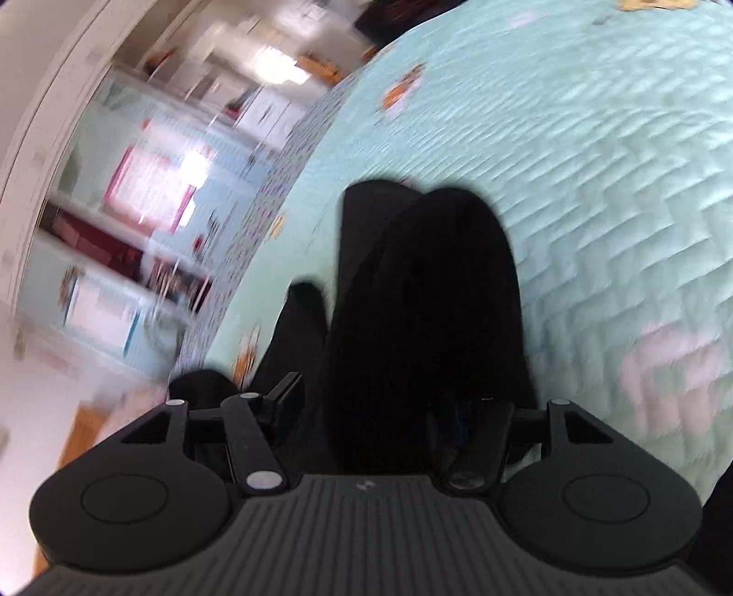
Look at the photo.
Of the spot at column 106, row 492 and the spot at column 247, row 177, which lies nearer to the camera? The spot at column 106, row 492.
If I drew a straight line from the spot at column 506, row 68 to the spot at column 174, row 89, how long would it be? 2.65 m.
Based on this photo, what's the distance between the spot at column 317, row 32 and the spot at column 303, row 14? 0.24 m.
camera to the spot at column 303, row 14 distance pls 1.92 m.
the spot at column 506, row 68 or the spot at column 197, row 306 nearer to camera The spot at column 506, row 68.
